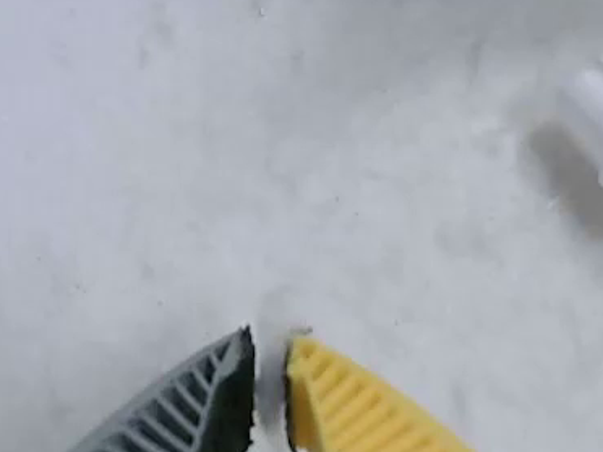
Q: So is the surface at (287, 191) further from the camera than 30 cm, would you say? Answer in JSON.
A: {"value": false}
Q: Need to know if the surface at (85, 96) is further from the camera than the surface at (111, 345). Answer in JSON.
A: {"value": true}
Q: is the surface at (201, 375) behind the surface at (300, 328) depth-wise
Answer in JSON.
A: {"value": false}
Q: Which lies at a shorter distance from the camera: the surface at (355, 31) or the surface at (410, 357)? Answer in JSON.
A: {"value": "surface at (410, 357)"}
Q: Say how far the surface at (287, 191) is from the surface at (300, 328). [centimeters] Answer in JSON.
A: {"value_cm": 4}
